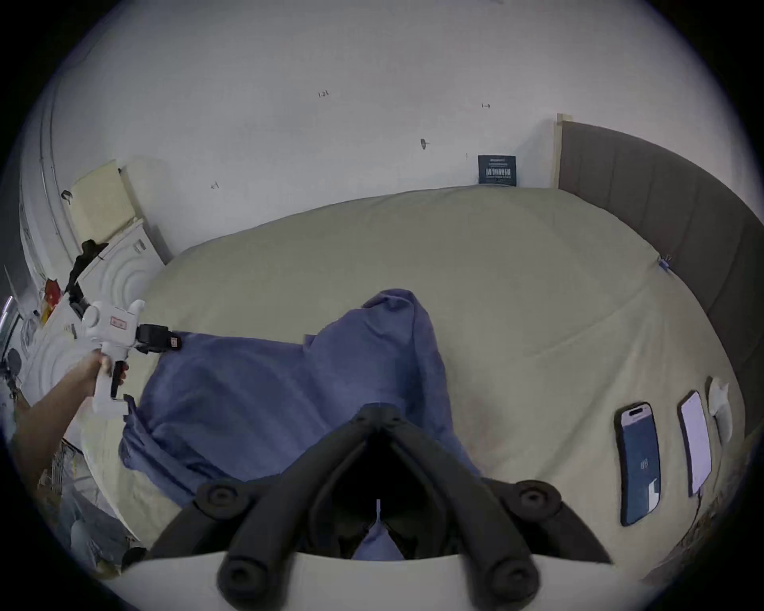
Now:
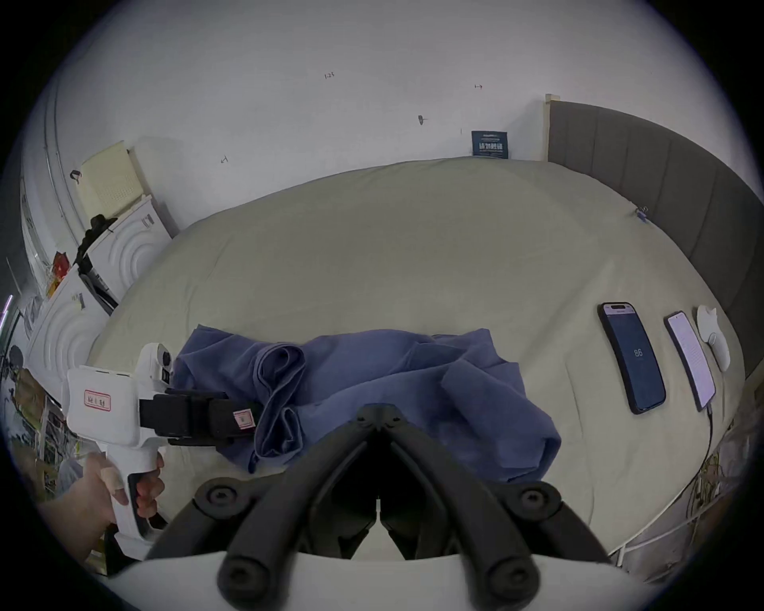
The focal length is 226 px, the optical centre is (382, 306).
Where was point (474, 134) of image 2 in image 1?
[481, 158]
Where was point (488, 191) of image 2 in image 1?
[502, 240]
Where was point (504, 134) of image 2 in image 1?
[512, 158]
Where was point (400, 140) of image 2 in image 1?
[402, 167]
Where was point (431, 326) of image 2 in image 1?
hidden
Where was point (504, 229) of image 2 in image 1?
[523, 306]
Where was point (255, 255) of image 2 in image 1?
[239, 321]
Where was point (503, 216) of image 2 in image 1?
[521, 284]
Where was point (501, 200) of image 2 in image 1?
[517, 256]
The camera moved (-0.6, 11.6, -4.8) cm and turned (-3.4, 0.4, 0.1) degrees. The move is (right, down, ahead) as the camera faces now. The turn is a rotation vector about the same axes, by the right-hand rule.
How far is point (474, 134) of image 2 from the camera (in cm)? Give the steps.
In image 1: (481, 158)
Lens distortion: too large to triangulate
Estimated depth ≈ 75.8 cm
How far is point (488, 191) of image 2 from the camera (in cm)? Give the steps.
In image 1: (502, 240)
Lens distortion: too large to triangulate
Estimated depth ≈ 46.6 cm
